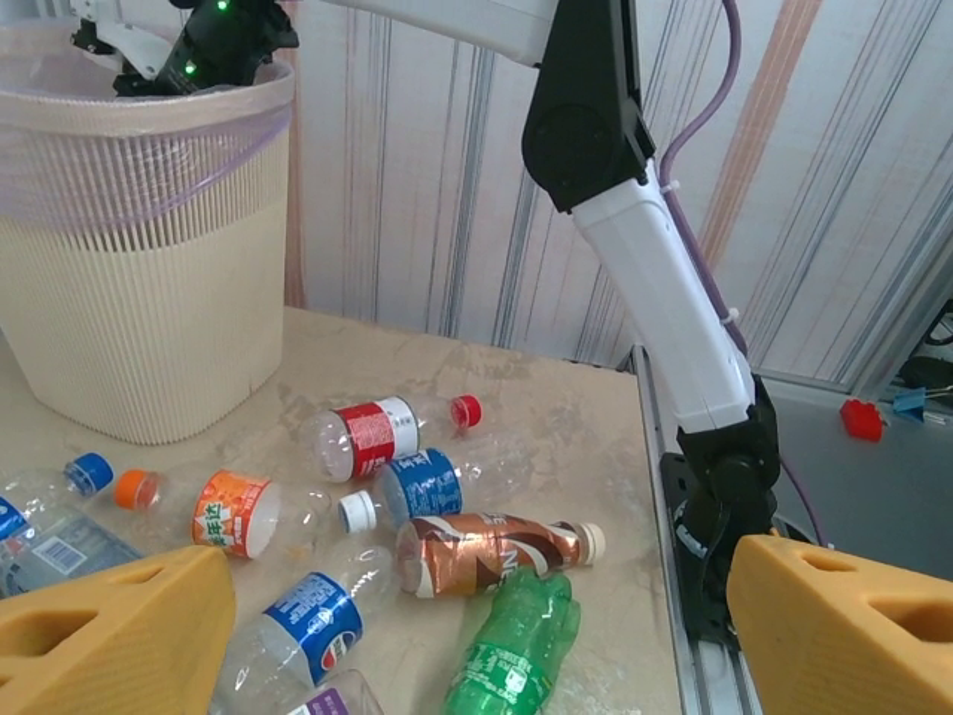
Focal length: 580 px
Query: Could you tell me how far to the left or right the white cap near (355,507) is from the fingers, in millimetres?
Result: 91 to the left
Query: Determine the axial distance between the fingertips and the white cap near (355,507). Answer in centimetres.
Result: 27.5
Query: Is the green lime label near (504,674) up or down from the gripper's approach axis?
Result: down
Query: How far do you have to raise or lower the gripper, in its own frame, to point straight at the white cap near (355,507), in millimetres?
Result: 226 down
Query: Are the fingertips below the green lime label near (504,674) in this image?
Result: no
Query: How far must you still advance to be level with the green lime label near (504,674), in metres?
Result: 0.150
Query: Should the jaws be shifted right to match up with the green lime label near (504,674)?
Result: yes
